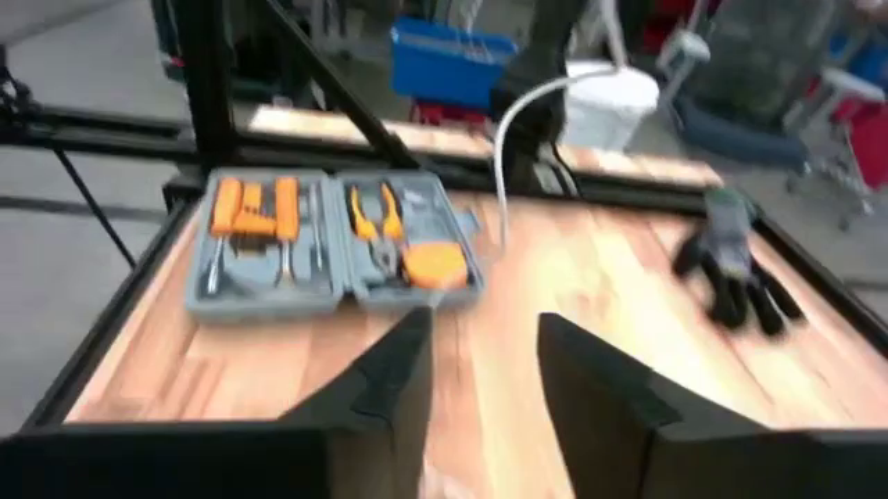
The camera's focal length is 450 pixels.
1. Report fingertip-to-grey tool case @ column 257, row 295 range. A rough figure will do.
30 cm.
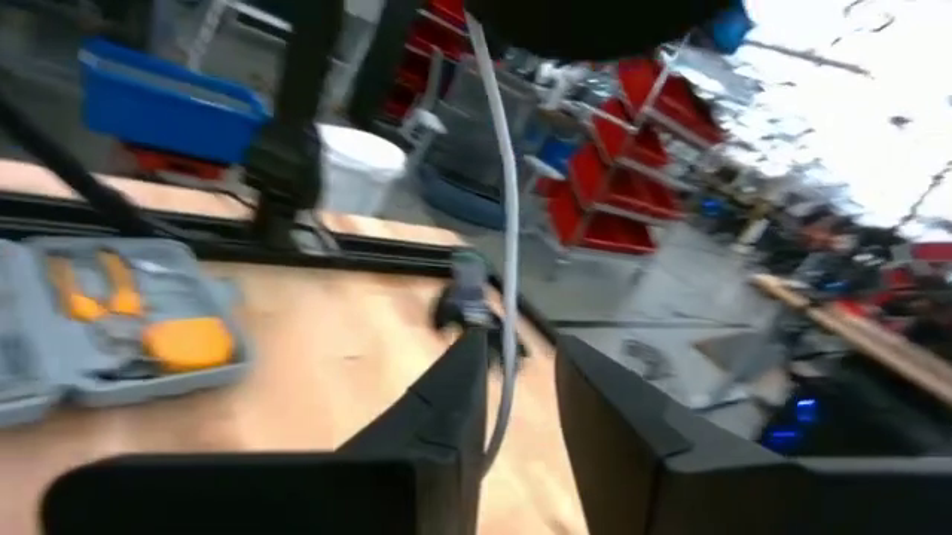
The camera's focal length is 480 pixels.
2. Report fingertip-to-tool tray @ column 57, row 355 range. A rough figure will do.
38 cm.
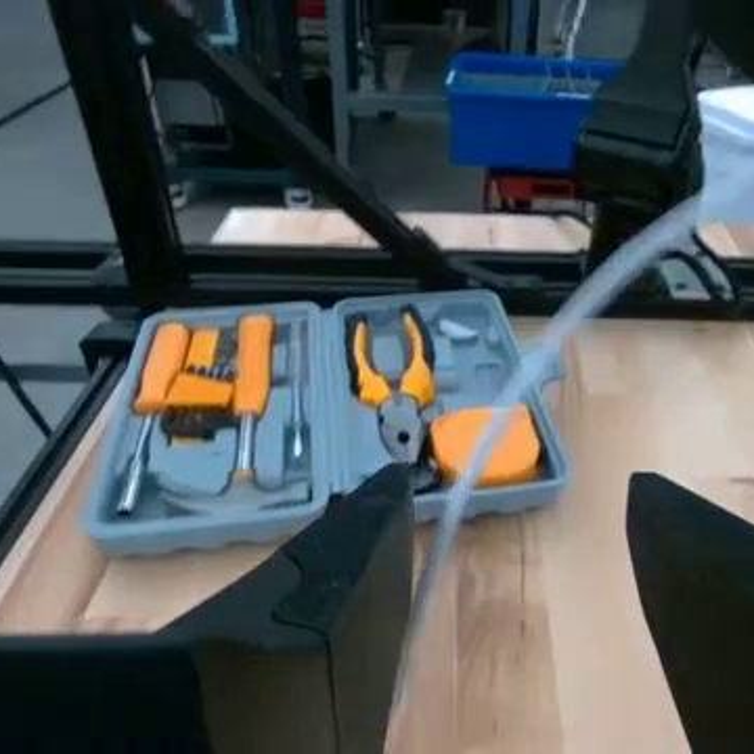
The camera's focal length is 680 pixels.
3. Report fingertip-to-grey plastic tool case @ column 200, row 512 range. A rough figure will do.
27 cm.
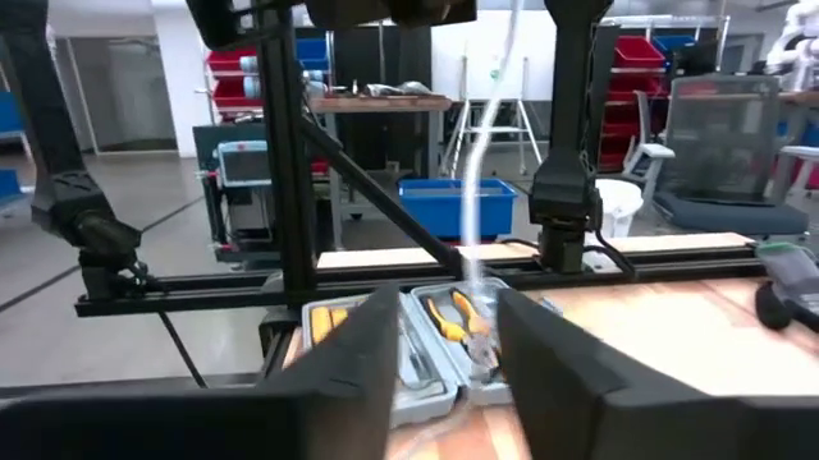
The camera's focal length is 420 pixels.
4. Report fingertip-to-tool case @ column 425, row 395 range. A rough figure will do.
25 cm.
